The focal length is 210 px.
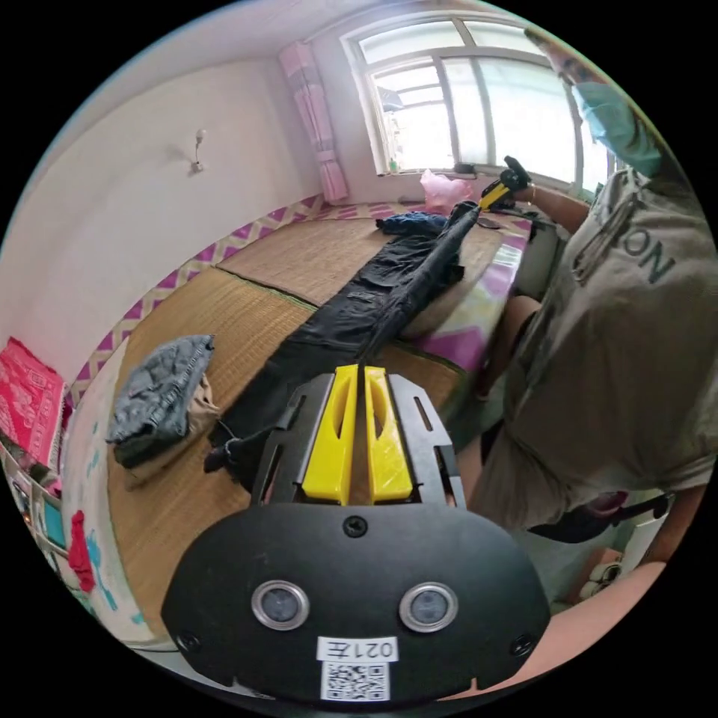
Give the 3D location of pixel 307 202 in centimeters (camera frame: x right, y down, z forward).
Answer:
(-90.6, -275.2, 284.6)

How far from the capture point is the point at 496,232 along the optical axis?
122.0 centimetres

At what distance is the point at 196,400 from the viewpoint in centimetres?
58.2

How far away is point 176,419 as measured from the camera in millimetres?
504

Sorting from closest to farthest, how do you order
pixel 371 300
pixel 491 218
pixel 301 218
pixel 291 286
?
1. pixel 371 300
2. pixel 291 286
3. pixel 491 218
4. pixel 301 218

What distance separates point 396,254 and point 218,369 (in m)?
1.075

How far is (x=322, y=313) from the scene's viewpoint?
84.7cm

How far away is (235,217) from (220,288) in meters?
1.735

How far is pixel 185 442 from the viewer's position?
52.5 centimetres

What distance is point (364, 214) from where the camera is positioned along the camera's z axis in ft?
7.020

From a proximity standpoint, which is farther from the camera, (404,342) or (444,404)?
(404,342)

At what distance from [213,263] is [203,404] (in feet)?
9.190

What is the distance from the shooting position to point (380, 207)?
7.493 ft

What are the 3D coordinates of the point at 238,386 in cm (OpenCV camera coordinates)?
(-44.2, 7.2, 68.2)

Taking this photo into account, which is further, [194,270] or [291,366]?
[194,270]

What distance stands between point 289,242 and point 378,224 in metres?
0.989

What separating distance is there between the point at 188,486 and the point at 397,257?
4.463 ft

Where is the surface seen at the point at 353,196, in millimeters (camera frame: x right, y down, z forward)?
(-131, -2679, 2693)

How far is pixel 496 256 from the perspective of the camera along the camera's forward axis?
38.34 inches

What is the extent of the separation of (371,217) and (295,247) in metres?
0.932

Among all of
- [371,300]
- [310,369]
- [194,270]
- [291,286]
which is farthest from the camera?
[194,270]

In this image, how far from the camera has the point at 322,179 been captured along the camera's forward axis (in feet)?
8.265
